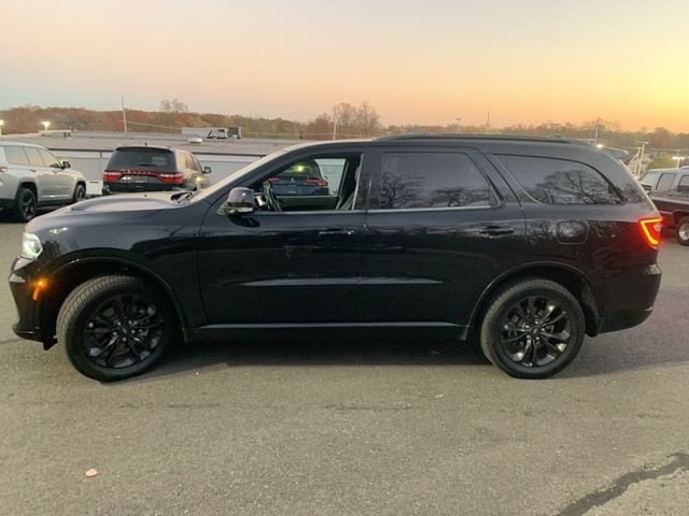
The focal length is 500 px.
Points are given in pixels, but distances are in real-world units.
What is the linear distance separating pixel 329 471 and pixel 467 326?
1.71m

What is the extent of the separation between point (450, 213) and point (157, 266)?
2185 millimetres

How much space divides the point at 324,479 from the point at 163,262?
6.30ft

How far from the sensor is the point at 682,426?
332 centimetres

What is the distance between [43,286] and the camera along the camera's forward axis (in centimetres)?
360

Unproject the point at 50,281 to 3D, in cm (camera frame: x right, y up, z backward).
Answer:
(-212, -17, -361)

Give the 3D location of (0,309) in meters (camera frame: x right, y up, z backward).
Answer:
(-3.55, -0.53, -5.18)

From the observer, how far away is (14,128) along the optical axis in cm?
4966

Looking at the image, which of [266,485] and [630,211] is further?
[630,211]

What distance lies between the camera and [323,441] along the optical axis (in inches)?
119

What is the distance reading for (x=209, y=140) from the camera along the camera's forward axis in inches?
1630

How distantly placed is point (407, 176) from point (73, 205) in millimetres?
2766

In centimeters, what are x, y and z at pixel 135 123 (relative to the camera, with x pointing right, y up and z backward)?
(-2227, 1437, -5344)

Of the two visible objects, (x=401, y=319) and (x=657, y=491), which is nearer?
(x=657, y=491)

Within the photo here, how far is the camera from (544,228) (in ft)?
12.4

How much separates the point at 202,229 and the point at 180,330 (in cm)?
91

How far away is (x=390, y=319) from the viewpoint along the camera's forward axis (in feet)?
12.7

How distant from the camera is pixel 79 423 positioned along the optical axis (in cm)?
316

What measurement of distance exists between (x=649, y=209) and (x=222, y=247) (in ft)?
10.9

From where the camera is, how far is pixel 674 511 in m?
2.48

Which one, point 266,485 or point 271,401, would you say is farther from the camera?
point 271,401
